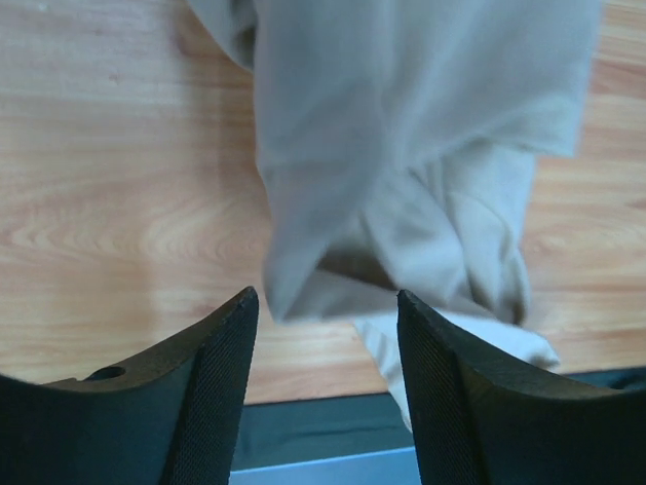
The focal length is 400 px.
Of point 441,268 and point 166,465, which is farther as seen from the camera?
point 441,268

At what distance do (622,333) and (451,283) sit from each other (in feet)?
0.859

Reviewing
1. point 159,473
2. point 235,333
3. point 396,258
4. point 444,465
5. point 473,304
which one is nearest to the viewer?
point 159,473

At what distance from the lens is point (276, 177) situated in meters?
0.118

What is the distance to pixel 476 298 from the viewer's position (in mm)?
224

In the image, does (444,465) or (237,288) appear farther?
(237,288)

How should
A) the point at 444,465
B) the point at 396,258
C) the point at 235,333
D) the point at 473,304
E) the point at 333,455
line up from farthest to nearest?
the point at 333,455
the point at 473,304
the point at 396,258
the point at 235,333
the point at 444,465

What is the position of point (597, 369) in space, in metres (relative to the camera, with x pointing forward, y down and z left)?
(0.389, 0.126, -0.272)

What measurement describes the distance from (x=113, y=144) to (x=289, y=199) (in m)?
0.079

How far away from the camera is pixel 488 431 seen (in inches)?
2.54

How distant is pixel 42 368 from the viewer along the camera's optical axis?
0.234 metres

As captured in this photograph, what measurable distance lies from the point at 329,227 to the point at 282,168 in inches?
0.89

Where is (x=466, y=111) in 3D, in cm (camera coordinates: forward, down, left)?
(11.2, -3.7, -4.1)

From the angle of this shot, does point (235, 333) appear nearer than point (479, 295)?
Yes

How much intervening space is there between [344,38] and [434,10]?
26 millimetres

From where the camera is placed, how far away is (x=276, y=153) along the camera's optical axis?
0.109 metres

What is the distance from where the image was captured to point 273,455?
0.369 m

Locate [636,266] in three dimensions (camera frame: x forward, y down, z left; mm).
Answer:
(274, 17, -220)

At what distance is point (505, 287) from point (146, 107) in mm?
210

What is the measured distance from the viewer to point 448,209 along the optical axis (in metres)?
0.179

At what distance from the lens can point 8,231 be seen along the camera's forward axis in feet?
0.554

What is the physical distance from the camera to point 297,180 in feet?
0.376

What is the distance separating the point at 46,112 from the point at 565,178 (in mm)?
231
